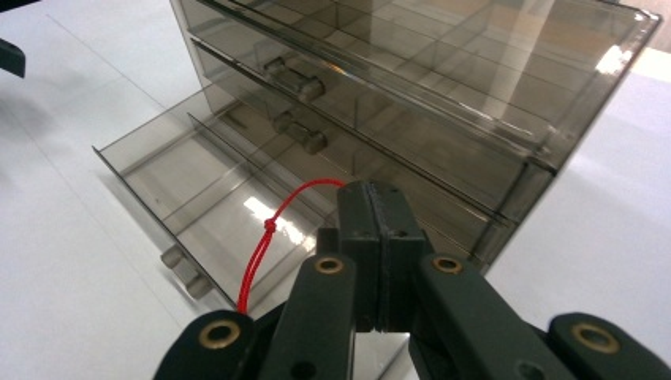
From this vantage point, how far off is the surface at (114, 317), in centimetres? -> 18 cm
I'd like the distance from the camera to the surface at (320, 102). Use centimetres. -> 17 cm
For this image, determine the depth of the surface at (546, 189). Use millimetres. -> 110 mm
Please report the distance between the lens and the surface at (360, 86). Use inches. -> 6 in
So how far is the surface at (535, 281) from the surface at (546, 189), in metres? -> 0.10 m
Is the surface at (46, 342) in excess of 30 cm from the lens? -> no
